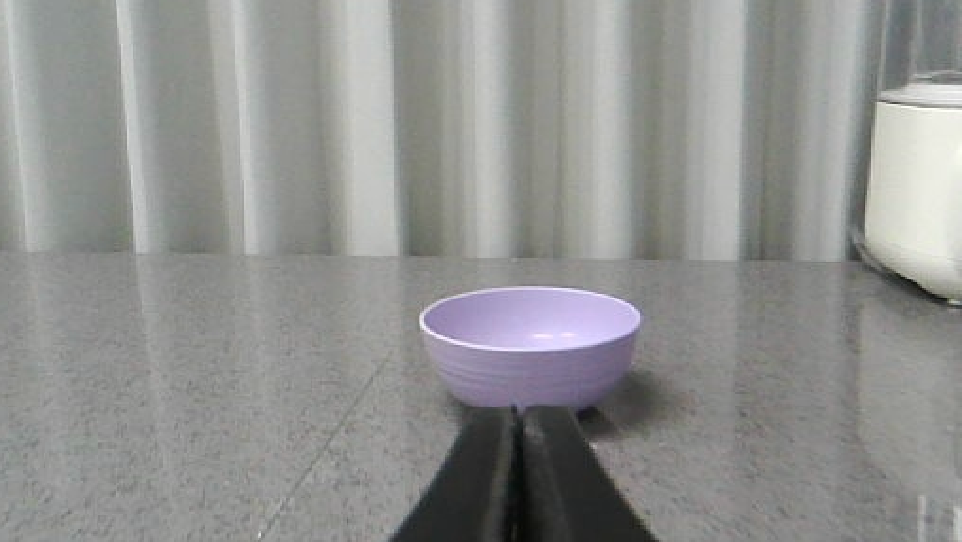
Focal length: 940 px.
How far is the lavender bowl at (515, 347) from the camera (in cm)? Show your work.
Physical span ≈ 11.6 cm
Opposite edges: (427, 347), (633, 347)
Apparent span = 633 − 427 = 206 px
Depth = focal length × physical span ÷ apparent span = 940 × 11.6 ÷ 206 = 52.9 cm
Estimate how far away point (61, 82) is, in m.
1.016
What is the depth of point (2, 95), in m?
1.070
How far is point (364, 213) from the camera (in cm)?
100.3
